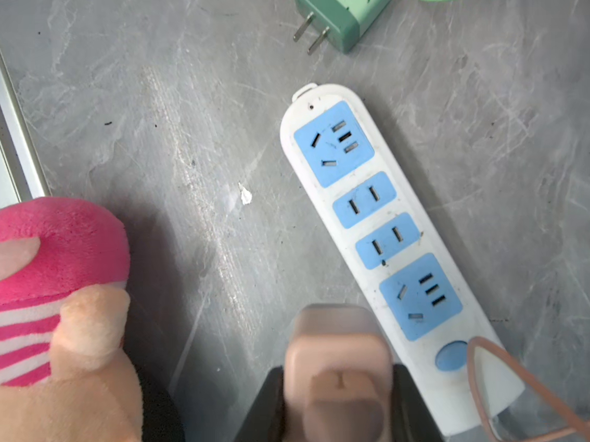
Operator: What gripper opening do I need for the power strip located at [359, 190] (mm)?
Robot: 50
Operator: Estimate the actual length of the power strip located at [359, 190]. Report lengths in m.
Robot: 0.173
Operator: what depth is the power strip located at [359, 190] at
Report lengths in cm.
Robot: 19.1
